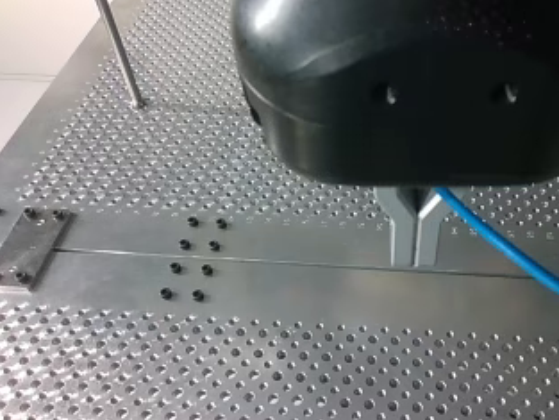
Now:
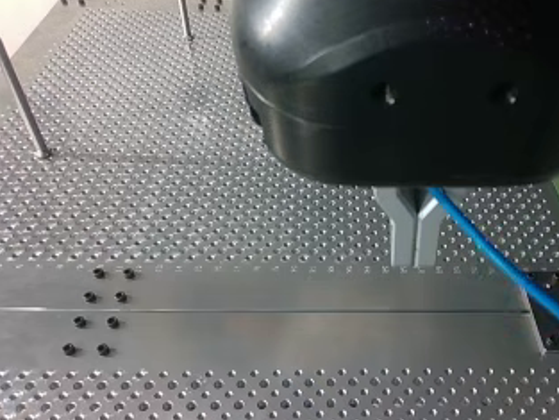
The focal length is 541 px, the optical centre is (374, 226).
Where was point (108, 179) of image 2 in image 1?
[199, 130]
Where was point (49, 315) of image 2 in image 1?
[146, 260]
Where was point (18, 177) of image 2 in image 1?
[116, 126]
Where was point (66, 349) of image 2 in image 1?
[164, 293]
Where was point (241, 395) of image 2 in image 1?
[329, 348]
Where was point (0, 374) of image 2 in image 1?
[104, 313]
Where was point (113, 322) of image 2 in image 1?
[207, 270]
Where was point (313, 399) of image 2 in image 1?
[399, 357]
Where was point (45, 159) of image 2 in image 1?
[140, 109]
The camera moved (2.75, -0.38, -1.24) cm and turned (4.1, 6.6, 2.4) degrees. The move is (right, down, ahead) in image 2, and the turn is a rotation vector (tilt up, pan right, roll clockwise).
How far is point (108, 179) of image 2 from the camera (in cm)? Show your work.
Match in image 1: (199, 130)
Lens distortion: small
Without the rotation = (199, 130) rotated by (-4.1, -6.6, -2.4) degrees = (126, 175)
Disparity in x = 126 − 108 = 18 px
Pixels from centre = 126 − 374 = -248 px
Depth = (focal length × move right − pixels from centre × move ahead) ÷ disparity = (541 × 2.75 − (-248) × (-1.24)) ÷ 18 = (1487.75 − 307.52) ÷ 18 = 1180.23 ÷ 18 = 65.6 cm
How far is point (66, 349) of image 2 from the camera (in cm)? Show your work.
Match in image 1: (164, 293)
Lens distortion: small
Without the rotation = (164, 293) rotated by (-4.1, -6.6, -2.4) degrees = (89, 348)
Disparity in x = 89 − 66 = 23 px
Pixels from centre = 89 − 374 = -285 px
Depth = (focal length × move right − pixels from centre × move ahead) ÷ disparity = (541 × 2.75 − (-285) × (-1.24)) ÷ 23 = (1487.75 − 353.4) ÷ 23 = 1134.35 ÷ 23 = 49.3 cm
